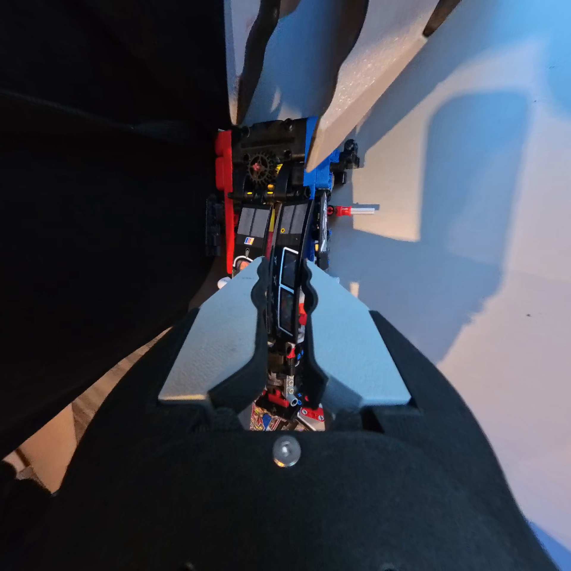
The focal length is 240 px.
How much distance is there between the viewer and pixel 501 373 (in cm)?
16.6

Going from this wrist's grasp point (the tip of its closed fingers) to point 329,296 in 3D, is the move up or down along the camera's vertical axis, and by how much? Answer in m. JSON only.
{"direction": "down", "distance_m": 0.019}

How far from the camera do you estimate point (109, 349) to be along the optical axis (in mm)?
155

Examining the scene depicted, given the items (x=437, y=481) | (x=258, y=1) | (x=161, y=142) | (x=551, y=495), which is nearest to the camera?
(x=437, y=481)

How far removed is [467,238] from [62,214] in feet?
0.73

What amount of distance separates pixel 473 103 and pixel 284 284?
0.505 feet

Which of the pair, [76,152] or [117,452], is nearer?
[117,452]

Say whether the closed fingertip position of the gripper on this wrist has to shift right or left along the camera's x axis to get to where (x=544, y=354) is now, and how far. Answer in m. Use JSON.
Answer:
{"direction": "right", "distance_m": 0.166}

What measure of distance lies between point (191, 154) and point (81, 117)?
2.78 inches

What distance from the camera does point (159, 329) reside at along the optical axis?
222mm

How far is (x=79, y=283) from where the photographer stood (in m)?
0.12

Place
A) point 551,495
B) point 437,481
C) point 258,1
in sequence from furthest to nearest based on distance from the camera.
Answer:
point 551,495
point 258,1
point 437,481

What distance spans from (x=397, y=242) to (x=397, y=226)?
1.2 cm

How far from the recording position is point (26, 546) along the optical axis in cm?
15.0

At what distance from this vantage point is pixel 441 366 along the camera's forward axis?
184 mm

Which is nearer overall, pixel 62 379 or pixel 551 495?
pixel 62 379

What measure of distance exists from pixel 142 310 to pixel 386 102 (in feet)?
0.71

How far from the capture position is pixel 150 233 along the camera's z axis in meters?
0.15

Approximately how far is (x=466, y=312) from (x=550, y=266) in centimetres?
5.0

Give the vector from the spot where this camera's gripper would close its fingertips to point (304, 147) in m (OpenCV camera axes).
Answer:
(0.012, -0.070, -0.007)

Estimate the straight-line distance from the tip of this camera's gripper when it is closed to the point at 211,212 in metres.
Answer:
0.07

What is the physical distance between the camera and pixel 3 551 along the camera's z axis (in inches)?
5.61

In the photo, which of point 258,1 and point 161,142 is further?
point 161,142

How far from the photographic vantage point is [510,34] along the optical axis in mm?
128

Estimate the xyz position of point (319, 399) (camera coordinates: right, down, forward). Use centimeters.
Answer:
(1.1, 3.6, 7.5)

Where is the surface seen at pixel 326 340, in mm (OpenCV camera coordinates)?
(14, 19, 81)

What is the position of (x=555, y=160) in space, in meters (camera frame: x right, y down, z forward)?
(0.148, -0.068, 0.131)
